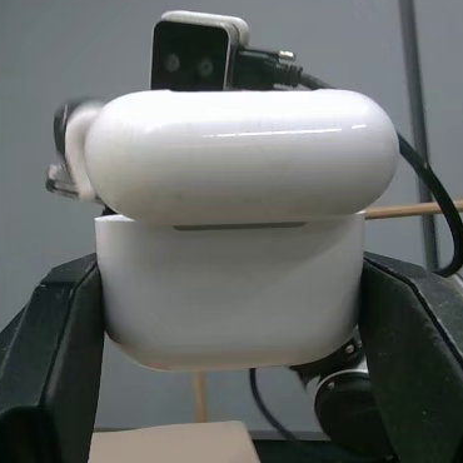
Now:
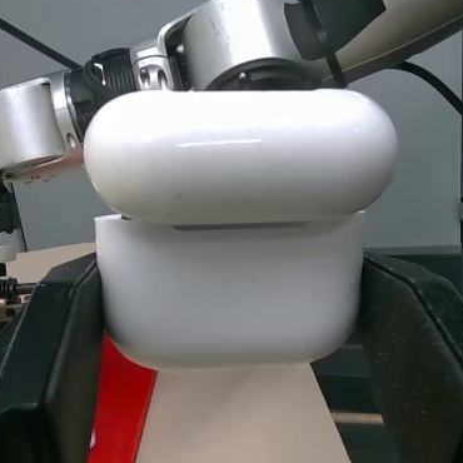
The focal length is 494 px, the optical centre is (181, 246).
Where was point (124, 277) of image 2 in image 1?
moved
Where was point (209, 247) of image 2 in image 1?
moved
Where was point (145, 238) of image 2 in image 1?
moved
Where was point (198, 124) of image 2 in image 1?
moved
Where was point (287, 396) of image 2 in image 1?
out of view
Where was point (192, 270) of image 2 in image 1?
moved
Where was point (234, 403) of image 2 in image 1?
out of view
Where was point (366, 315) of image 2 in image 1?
on the gripper
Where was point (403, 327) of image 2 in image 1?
on the gripper
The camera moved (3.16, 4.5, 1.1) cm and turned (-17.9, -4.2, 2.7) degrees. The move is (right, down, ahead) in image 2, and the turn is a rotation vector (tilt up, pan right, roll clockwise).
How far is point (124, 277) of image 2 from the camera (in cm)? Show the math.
Match in image 1: it moved, so can't triangulate
Estimated depth ≈ 8.7 cm
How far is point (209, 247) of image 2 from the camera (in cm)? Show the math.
Match in image 1: it moved, so can't triangulate
Estimated depth ≈ 8.5 cm
